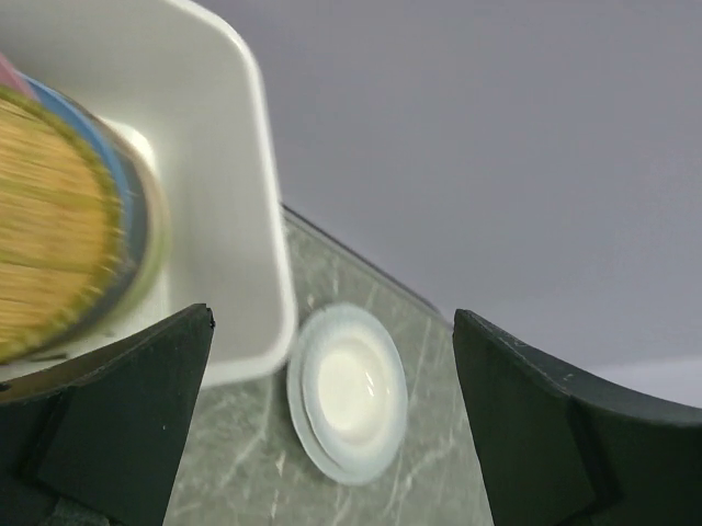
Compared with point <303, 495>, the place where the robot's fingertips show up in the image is higher.
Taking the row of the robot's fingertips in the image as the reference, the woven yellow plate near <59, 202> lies above it.
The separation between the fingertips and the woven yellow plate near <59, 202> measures 22.8 cm.
